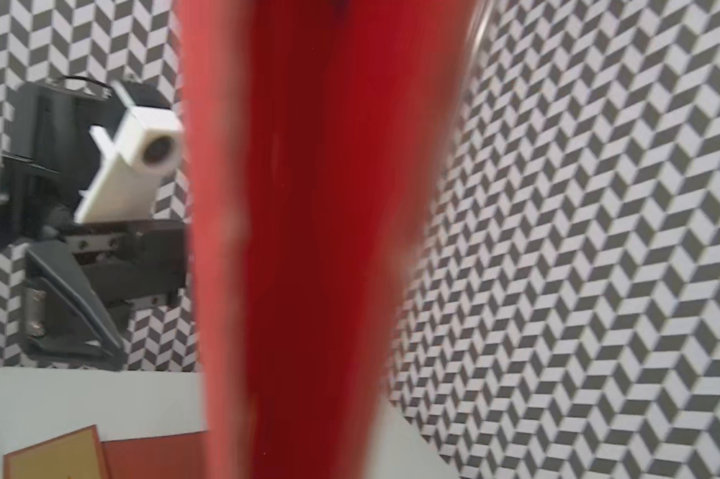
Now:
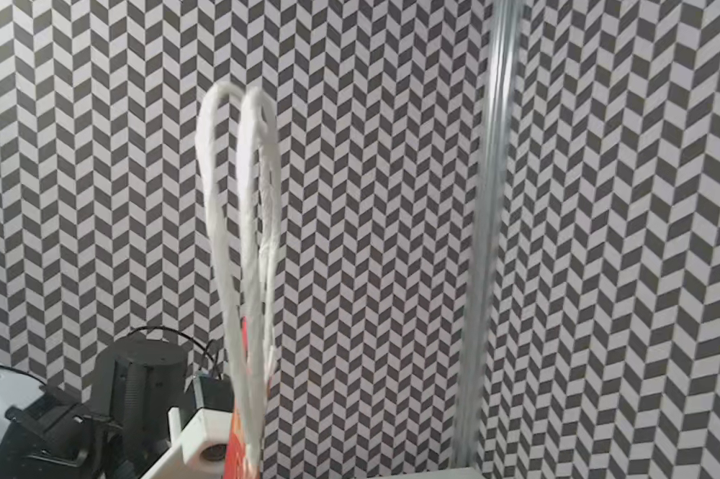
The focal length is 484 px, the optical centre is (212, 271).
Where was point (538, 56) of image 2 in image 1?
[512, 14]
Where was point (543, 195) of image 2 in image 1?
[481, 150]
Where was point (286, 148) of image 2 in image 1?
hidden
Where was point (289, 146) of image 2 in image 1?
hidden
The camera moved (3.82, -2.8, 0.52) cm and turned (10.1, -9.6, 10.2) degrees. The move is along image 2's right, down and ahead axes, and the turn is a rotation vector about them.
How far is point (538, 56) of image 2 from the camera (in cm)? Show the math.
Match in image 1: (512, 14)
Lens distortion: small, but non-square pixels can throw off triangulation
Estimated depth: about 70.5 cm
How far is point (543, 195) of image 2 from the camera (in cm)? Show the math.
Match in image 1: (481, 150)
Lens distortion: small, but non-square pixels can throw off triangulation
Estimated depth: about 70.3 cm
